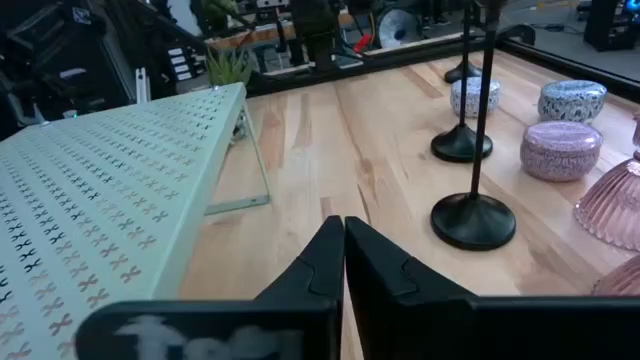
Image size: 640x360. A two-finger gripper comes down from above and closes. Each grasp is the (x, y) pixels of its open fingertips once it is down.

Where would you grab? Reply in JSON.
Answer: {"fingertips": [[508, 153], [610, 167]]}

